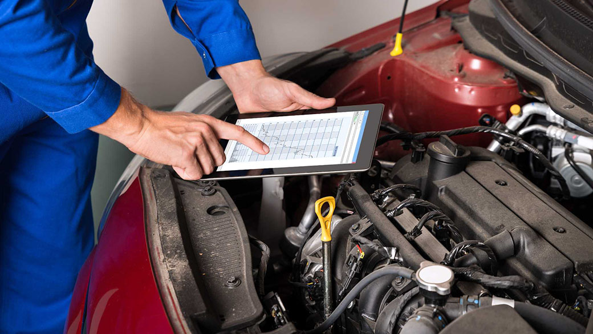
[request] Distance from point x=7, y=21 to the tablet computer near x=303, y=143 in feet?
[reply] Around 1.3 feet.
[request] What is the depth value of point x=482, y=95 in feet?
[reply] Around 4.2 feet.
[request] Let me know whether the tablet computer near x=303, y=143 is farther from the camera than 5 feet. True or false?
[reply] False.
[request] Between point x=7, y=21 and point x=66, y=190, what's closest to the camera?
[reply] Point x=7, y=21.
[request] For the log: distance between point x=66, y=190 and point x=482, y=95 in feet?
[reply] Around 2.2 feet.
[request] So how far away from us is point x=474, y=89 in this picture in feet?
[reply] Around 4.2 feet.
